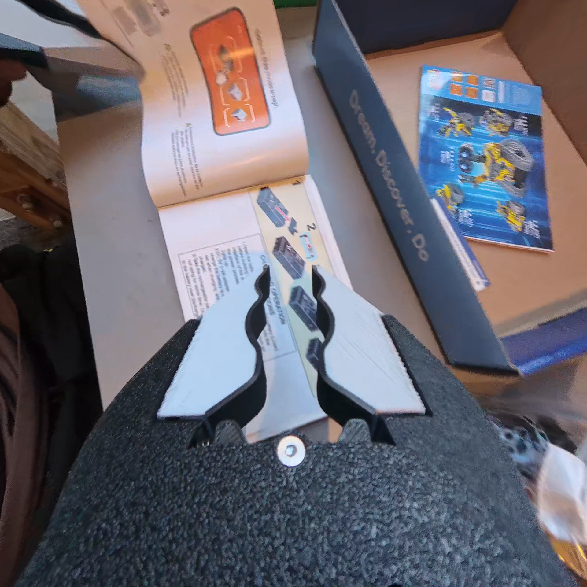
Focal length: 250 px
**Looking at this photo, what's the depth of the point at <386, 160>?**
18.7 centimetres

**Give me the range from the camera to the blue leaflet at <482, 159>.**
23.4 centimetres

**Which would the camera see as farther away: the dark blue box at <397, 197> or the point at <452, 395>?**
The dark blue box at <397, 197>

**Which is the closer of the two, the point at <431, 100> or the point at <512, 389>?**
The point at <512, 389>

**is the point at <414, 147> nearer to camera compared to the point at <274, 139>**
No

